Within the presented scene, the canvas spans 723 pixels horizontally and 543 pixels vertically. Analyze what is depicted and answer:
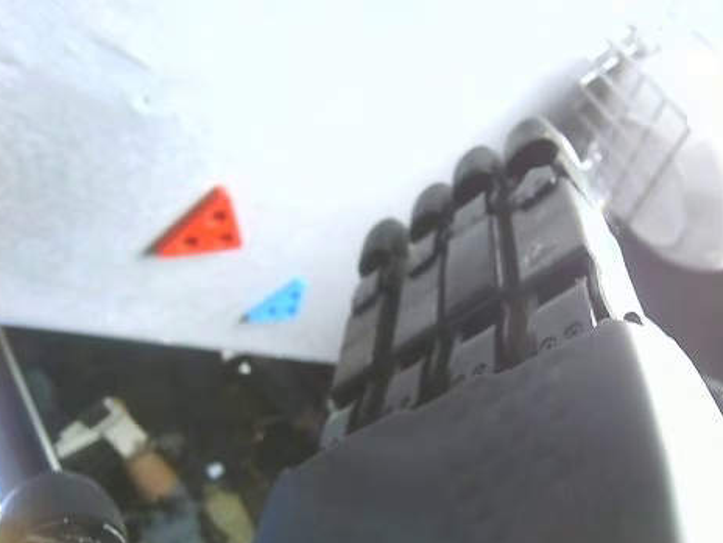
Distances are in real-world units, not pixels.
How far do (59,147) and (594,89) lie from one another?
0.388m

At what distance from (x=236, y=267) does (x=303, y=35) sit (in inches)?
6.20

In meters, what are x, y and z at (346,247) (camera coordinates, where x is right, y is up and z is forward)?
(-0.011, 0.019, 0.408)

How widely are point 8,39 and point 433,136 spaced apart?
0.239 meters

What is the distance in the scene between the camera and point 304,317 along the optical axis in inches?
18.21

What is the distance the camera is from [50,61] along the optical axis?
0.189 meters

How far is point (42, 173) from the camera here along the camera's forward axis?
0.719ft

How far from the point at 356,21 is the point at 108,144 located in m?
0.121

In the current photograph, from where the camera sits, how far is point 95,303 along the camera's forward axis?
0.967 ft

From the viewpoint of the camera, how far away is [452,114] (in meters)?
0.347

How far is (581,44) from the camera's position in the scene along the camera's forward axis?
36.9cm

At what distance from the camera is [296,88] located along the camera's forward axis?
259 millimetres

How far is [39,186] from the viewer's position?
22.3 cm

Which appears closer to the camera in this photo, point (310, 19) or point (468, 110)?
point (310, 19)

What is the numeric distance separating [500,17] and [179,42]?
7.16 inches

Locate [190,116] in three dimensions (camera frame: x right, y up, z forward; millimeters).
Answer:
(-74, 67, 238)

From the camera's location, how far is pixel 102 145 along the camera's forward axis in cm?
22.5

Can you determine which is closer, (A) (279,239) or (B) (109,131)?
(B) (109,131)

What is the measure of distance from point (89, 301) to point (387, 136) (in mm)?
196

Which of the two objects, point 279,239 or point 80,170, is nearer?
point 80,170

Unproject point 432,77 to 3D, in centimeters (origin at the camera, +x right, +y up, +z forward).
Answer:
(4.2, 11.2, 30.8)
